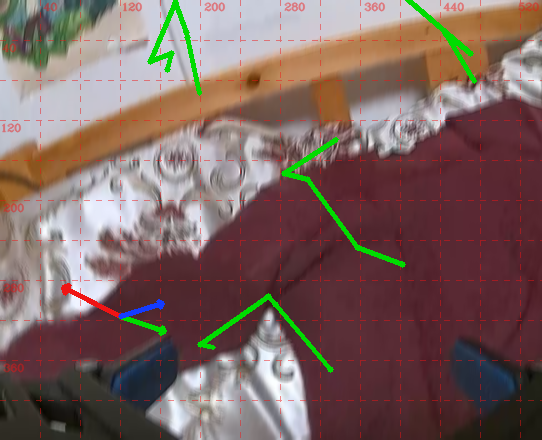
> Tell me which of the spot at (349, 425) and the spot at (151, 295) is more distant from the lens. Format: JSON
{"answer": "spot at (151, 295)"}
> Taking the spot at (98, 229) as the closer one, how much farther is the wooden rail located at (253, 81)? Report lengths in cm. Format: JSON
{"answer_cm": 15.6}
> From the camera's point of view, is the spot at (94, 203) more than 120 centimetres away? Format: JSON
{"answer": false}
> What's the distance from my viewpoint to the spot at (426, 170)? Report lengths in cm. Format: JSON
{"answer_cm": 48.4}
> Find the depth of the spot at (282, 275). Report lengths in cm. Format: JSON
{"answer_cm": 43.3}
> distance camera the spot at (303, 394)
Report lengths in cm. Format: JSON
{"answer_cm": 32.0}
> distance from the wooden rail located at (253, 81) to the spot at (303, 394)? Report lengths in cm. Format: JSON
{"answer_cm": 45.2}
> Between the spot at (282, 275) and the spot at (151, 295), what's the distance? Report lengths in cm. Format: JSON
{"answer_cm": 13.8}
